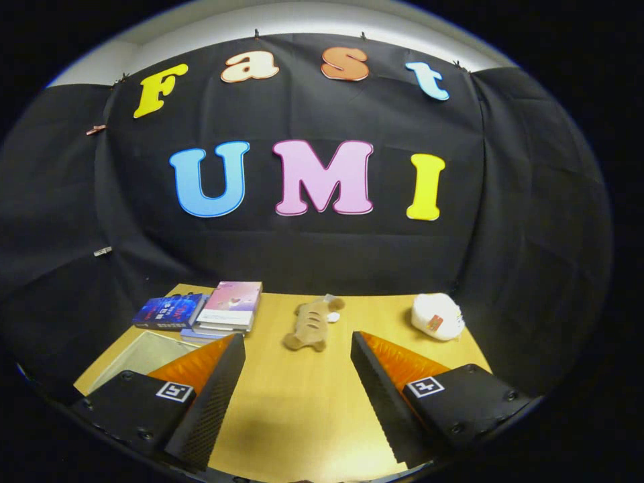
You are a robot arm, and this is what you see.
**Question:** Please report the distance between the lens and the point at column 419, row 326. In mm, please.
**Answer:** 573 millimetres.

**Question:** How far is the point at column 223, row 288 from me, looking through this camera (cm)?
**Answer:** 69.5 centimetres.

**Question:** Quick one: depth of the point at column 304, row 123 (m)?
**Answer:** 0.692 metres.

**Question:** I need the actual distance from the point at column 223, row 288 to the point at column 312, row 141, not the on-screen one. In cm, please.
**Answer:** 67.8 centimetres.

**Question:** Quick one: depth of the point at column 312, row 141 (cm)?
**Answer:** 71.6 centimetres.

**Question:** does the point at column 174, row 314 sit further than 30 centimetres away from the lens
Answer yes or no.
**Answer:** Yes.

